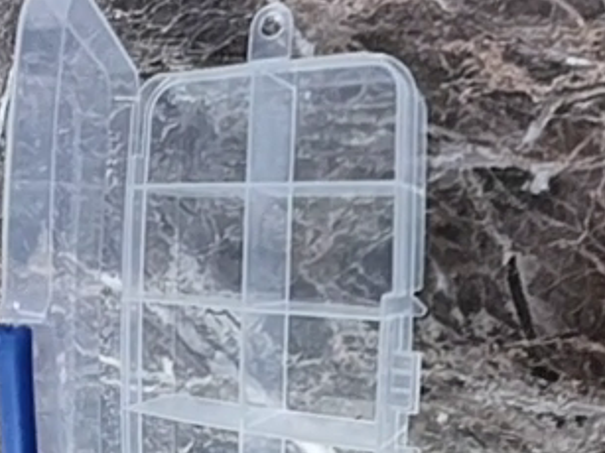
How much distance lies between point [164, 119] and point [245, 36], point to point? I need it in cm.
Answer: 3.0 cm
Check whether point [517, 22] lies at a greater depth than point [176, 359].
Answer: no
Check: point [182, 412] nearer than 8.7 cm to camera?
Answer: no
